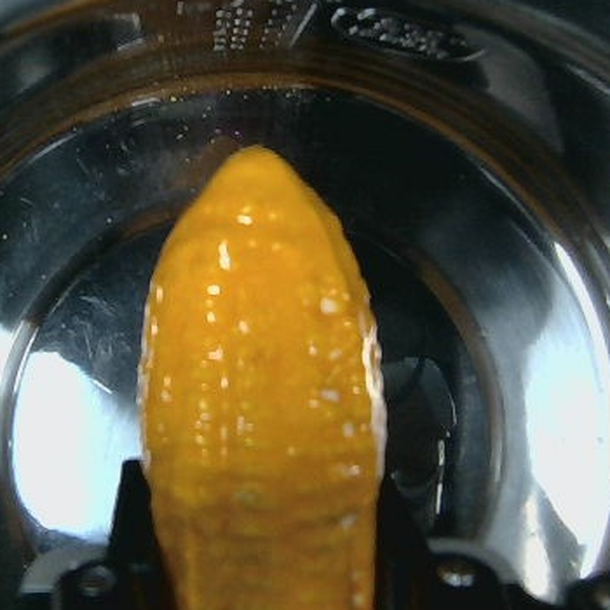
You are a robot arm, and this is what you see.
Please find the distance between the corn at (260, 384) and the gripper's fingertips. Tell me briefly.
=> Distance from the claw tips to the corn at (260, 384) is estimated at 57 millimetres.
